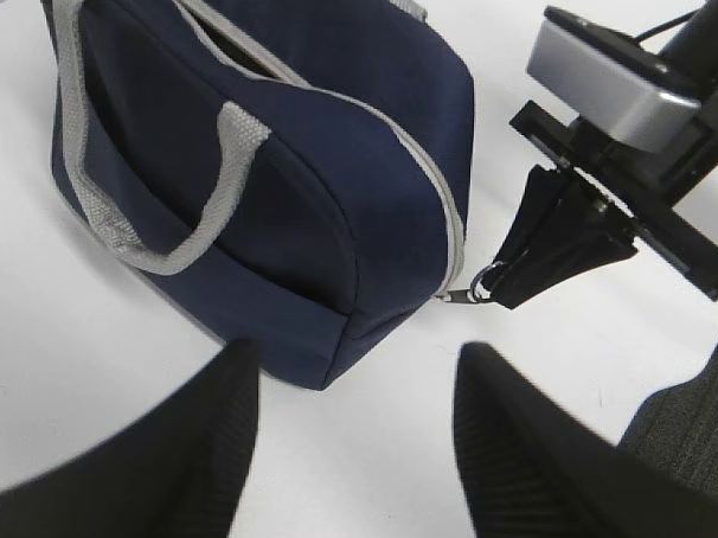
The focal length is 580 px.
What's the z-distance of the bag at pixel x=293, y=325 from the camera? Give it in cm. 30.9 cm
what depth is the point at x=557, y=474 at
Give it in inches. 2.9 in
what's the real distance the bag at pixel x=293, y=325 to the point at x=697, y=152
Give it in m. 0.202 m
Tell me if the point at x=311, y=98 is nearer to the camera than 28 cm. Yes
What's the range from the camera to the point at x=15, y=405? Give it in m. 0.360 m
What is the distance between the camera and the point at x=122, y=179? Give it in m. 0.294 m
